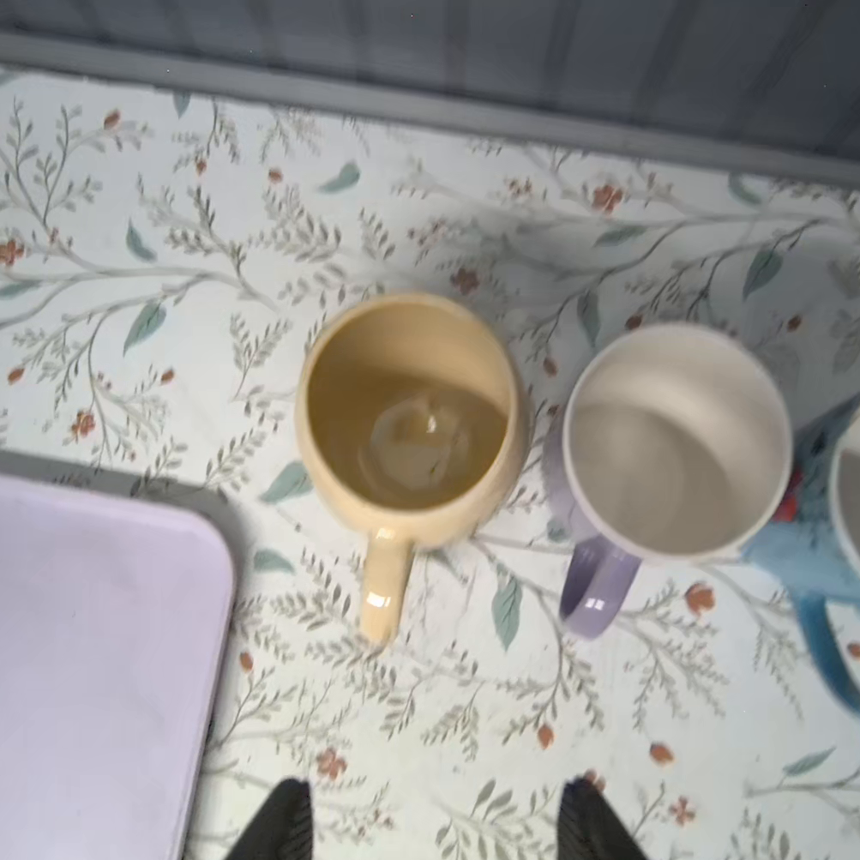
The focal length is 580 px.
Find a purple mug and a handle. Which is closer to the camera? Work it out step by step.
Purple mug: at (669, 442), depth ≈ 30.3 cm
Handle: at (600, 567), depth ≈ 22.6 cm
Compare the depths: 22.6 < 30.3
Closer to the camera: handle
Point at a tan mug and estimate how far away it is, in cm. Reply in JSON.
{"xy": [411, 431], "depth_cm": 30.3}
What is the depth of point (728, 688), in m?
0.288
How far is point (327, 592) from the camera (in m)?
0.298
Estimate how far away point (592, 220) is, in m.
0.324
